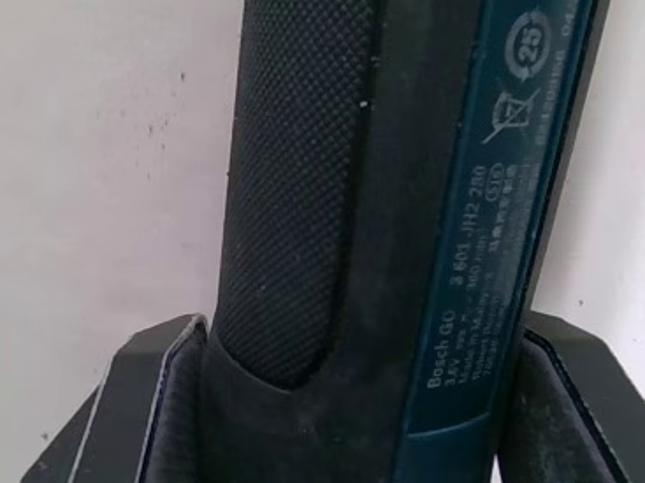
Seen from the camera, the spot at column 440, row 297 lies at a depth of 67 millimeters.
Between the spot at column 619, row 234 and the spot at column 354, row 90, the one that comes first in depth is the spot at column 354, row 90.
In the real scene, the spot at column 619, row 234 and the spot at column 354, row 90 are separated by 60 millimeters, point to point.
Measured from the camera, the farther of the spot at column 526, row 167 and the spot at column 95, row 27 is the spot at column 95, row 27.
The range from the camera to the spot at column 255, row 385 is 74 millimeters.
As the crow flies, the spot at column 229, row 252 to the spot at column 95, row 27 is 37 millimeters.
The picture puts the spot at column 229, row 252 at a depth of 77 millimeters.
